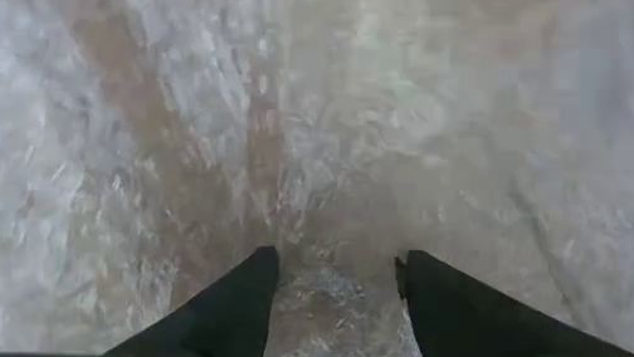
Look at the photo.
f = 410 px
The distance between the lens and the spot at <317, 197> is 10.7 centimeters.
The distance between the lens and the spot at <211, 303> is 7.2 centimeters.
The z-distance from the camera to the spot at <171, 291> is 10.1 centimeters.
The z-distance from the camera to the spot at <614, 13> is 11.7 centimeters.
